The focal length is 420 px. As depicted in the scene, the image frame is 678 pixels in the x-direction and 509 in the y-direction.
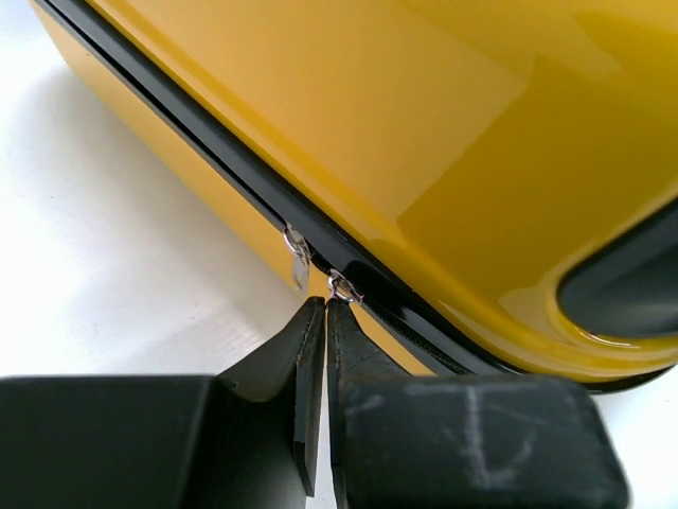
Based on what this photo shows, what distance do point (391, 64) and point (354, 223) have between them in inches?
1.82

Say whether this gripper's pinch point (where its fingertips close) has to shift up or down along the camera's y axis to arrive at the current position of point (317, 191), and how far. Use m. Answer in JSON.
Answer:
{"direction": "up", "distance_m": 0.038}

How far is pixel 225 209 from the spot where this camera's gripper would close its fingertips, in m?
0.117

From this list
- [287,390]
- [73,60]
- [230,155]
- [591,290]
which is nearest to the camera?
[287,390]

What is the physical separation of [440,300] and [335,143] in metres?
0.053

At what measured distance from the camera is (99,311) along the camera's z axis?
242mm

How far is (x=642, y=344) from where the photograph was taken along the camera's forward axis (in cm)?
10.2

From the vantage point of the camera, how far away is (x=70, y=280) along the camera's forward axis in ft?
0.815

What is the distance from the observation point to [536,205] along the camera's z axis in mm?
88

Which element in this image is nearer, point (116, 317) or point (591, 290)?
point (591, 290)

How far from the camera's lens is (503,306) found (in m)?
0.106

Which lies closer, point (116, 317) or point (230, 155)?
point (230, 155)

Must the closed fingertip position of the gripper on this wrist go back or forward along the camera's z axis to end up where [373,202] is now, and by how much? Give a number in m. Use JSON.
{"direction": "back", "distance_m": 0.032}

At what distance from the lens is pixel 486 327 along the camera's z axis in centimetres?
11.0

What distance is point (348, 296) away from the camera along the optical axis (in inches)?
5.68

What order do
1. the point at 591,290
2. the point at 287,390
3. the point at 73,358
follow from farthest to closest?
the point at 73,358
the point at 591,290
the point at 287,390

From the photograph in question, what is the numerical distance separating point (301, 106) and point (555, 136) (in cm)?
6.9

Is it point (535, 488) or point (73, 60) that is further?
point (73, 60)

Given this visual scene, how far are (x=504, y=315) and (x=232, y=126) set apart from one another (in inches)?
4.16

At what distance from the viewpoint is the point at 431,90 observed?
90 millimetres

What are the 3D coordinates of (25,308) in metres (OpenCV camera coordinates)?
(-0.184, 0.028, 0.239)

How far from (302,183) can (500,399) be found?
0.357ft

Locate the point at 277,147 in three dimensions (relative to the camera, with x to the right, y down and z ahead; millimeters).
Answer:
(-21, -36, 132)

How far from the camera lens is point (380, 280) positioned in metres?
0.128

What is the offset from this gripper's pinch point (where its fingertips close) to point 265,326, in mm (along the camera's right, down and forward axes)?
(-40, 23, 99)

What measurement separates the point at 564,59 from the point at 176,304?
233 millimetres

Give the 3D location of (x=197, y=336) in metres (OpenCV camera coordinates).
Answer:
(-0.085, 0.045, 0.242)
